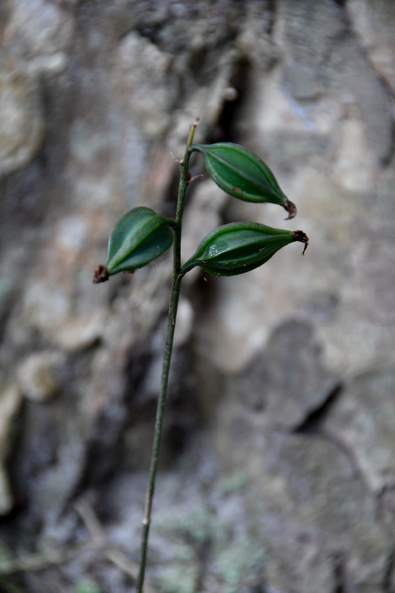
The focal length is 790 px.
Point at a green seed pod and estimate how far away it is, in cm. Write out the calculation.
Location: (240, 247)
Edge pixels: (182, 267), (303, 233)
Size in the image = √((303 − 182)² + (267 − 233)²) = 126 px
True size ≈ 2.4 cm
Distance from the camera = focal length × true size / size in the image = 790 × 2.4 / 126 = 15.0 cm
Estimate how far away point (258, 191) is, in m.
0.149
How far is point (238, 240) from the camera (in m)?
0.151
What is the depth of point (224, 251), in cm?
15.1
